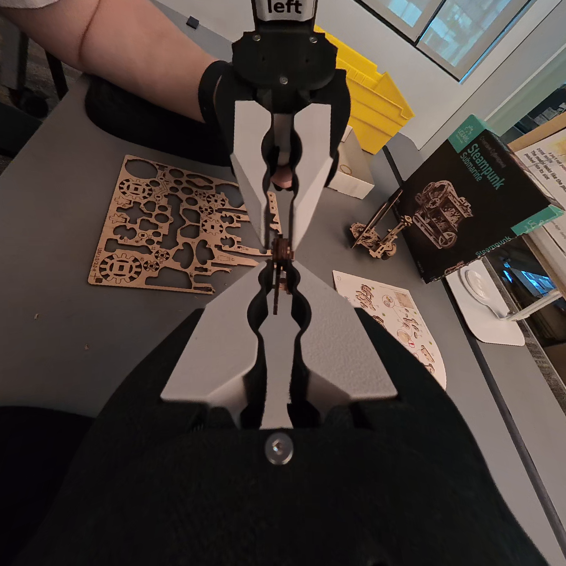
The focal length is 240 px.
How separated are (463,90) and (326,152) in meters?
3.727

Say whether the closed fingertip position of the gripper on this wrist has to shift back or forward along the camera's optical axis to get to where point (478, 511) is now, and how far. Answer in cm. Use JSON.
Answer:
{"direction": "back", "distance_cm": 10.9}

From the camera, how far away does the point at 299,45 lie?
168 millimetres

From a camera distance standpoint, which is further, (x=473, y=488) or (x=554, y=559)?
(x=554, y=559)

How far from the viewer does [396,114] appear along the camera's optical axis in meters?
0.483

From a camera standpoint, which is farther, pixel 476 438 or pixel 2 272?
pixel 476 438

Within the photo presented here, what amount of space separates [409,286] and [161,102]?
1.379ft

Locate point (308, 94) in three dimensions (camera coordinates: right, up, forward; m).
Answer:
(0.017, 0.129, 0.163)

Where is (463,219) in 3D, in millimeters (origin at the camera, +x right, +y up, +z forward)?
(264, 93, 348)

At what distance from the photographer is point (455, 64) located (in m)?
2.464

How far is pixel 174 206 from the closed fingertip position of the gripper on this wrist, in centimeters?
17.6

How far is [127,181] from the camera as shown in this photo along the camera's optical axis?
9.90 inches

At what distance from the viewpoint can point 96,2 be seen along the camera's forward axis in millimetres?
239

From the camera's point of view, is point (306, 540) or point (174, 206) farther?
point (174, 206)

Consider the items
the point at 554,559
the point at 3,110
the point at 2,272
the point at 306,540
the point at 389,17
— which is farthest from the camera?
the point at 389,17

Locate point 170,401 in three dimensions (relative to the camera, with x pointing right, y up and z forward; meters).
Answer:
(-0.030, -0.032, 0.063)

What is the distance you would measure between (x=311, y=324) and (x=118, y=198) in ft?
0.816

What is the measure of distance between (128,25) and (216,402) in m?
0.381

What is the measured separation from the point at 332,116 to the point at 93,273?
0.715 ft

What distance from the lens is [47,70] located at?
1199 millimetres

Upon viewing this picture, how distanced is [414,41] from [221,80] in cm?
329.9

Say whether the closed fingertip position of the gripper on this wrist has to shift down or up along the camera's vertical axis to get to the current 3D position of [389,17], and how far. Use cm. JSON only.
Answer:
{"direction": "up", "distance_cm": 236.5}

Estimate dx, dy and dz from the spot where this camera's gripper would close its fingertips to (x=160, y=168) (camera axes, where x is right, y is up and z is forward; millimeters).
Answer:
(-141, 120, 124)

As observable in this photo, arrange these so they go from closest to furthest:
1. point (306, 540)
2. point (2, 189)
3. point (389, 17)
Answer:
point (306, 540)
point (2, 189)
point (389, 17)

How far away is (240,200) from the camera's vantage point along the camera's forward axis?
31.1cm

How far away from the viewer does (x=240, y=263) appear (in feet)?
0.849

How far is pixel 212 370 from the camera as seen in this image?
0.232 ft
